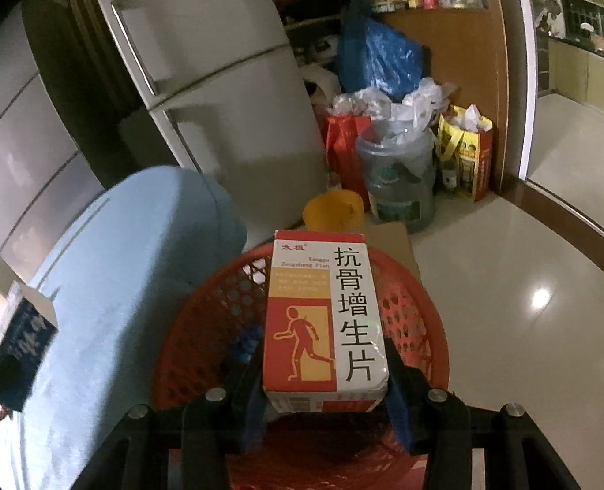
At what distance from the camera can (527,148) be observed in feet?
2.774

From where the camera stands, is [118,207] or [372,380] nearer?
[372,380]

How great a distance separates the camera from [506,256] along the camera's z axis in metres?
0.762

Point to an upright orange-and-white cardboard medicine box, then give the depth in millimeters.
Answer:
[322, 318], 106 millimeters

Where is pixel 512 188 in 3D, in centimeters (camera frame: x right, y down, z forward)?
(95.5, -28.9, 95.8)

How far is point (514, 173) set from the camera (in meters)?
0.934

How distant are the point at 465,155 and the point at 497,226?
0.303 meters

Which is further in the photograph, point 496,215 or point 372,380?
point 496,215

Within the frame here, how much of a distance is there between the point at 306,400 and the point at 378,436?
0.165 meters

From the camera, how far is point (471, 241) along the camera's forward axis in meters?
0.855

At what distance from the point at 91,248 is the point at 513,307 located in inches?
42.40

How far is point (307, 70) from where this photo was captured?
104.6cm

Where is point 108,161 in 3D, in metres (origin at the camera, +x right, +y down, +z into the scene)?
(-0.750, -0.341, 0.821)

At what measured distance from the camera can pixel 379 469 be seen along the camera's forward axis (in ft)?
0.417

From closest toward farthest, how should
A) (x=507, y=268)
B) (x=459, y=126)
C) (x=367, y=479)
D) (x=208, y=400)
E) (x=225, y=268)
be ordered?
(x=208, y=400) → (x=367, y=479) → (x=225, y=268) → (x=507, y=268) → (x=459, y=126)

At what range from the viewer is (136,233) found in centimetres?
31.5

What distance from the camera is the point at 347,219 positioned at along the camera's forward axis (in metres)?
0.897

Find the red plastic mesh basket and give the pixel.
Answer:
[410,309]

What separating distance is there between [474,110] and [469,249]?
55.8 cm
